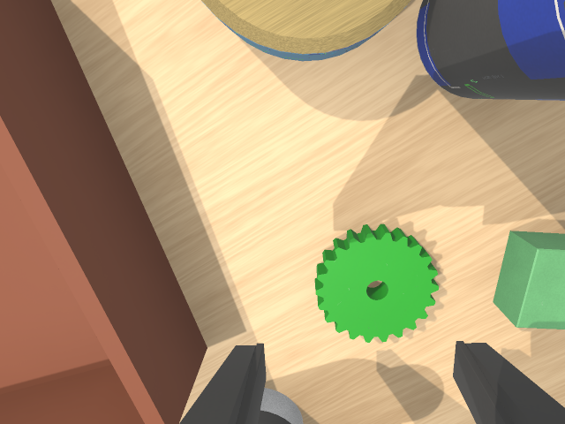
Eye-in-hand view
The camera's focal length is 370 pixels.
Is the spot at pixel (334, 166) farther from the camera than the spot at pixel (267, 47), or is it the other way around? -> The spot at pixel (334, 166)
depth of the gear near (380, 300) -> 6.6 inches
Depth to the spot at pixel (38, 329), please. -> 7.5 inches
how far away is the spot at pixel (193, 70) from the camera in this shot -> 6.0 inches
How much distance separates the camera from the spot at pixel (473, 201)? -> 6.4 inches
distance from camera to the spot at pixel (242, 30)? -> 4.6 inches
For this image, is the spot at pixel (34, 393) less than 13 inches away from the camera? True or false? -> True
